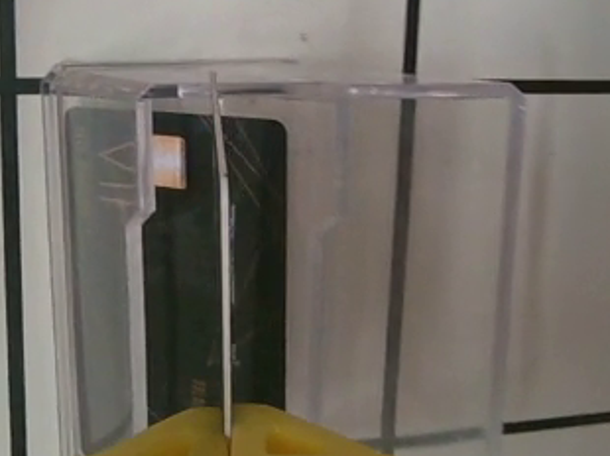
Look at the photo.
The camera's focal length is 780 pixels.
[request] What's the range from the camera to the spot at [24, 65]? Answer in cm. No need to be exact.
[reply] 17cm
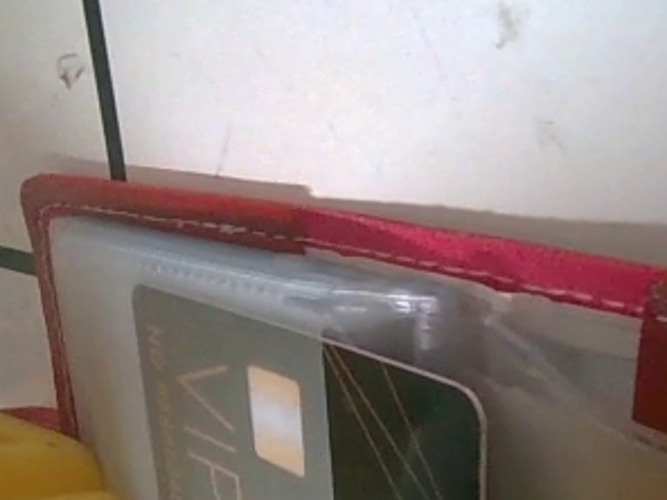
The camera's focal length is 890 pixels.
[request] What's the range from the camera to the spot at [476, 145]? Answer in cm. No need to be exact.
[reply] 8cm
